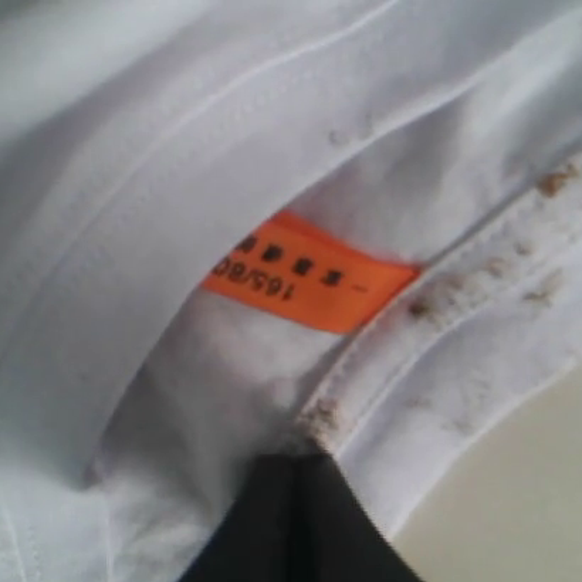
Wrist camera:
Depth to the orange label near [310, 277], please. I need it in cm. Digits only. 10.6
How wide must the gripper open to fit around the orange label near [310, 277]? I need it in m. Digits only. 0.015
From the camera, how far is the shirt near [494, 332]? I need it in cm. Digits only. 10.6
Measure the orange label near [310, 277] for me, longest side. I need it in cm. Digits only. 2.4
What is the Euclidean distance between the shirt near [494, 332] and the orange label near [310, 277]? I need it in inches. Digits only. 1.1
